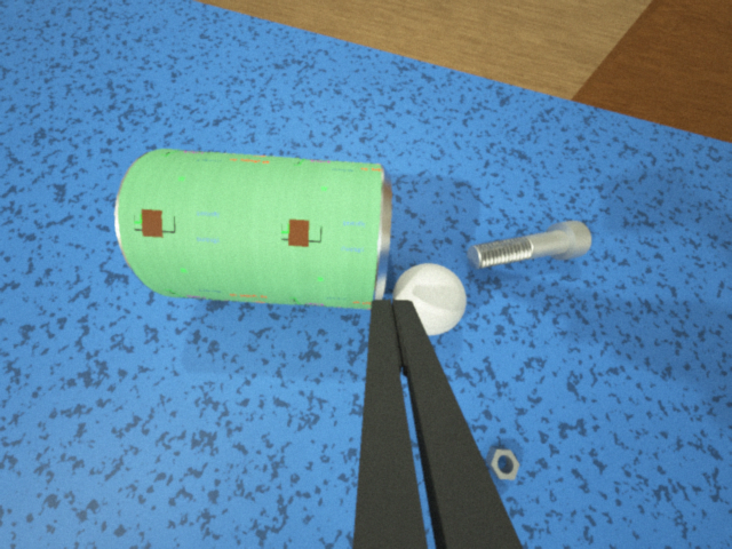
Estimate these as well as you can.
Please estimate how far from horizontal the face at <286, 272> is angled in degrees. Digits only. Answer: 53
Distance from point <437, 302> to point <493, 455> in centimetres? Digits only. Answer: 8.7
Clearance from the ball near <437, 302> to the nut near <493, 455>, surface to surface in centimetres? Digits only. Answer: 6.5
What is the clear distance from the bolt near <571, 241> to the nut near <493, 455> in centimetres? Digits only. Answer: 9.9
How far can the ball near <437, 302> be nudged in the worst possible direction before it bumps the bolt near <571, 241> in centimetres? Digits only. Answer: 2.2
